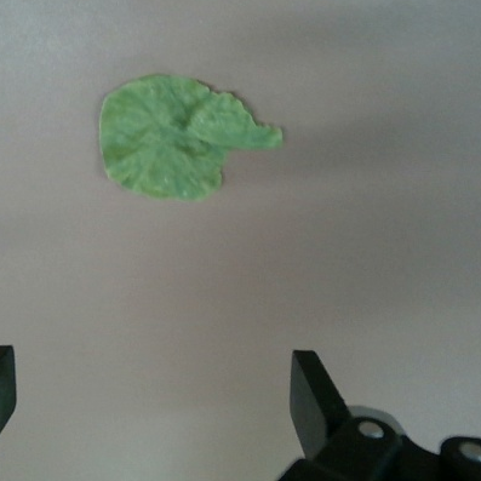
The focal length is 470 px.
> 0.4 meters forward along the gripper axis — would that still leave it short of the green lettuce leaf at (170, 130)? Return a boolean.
False
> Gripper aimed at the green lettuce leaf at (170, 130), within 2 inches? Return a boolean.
False
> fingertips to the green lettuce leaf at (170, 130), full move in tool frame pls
Left by 0.001 meters; up by 0.096 meters; forward by 0.228 meters
